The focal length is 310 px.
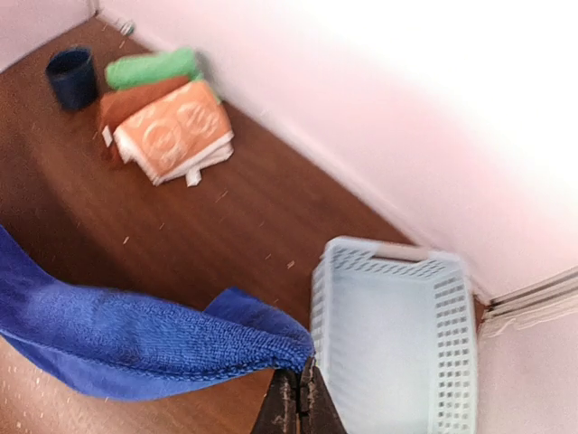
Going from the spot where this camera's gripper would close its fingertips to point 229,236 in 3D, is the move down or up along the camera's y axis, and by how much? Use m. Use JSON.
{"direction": "up", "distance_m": 0.026}

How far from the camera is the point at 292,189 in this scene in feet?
1.528

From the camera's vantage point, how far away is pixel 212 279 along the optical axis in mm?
376

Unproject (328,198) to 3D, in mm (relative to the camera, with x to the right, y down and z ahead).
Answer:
(54, -26, 474)

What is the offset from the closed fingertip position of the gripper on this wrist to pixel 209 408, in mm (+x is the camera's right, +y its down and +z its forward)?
(-101, 173, 211)

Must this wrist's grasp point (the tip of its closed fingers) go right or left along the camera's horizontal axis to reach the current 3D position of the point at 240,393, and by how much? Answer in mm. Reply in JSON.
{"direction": "left", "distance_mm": 65}

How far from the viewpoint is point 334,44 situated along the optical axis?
0.363 metres

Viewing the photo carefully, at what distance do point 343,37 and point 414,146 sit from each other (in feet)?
0.580

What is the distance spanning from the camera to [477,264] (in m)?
0.457

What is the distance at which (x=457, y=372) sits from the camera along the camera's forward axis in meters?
0.338

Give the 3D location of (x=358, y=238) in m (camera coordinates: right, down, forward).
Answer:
(0.099, 0.035, 0.456)

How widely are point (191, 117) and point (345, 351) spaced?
369 mm

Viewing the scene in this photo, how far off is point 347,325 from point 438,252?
15.6 cm

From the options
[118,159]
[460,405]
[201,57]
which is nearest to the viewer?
[460,405]

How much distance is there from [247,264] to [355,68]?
0.298 metres

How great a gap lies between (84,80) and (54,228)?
24.6 centimetres

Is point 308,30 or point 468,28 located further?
point 308,30

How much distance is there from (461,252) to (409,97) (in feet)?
0.914

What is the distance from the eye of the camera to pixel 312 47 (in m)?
0.385

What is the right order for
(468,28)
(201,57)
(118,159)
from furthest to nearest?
(201,57)
(118,159)
(468,28)

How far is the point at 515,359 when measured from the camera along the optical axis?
1.240ft

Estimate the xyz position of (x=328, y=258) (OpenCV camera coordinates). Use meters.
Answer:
(0.039, 0.047, 0.336)

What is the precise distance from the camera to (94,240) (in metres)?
0.355

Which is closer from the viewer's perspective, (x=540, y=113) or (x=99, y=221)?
(x=540, y=113)

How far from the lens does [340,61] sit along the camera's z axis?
0.375m

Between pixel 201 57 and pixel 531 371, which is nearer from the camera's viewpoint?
pixel 531 371

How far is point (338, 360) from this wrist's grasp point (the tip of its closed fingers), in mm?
307
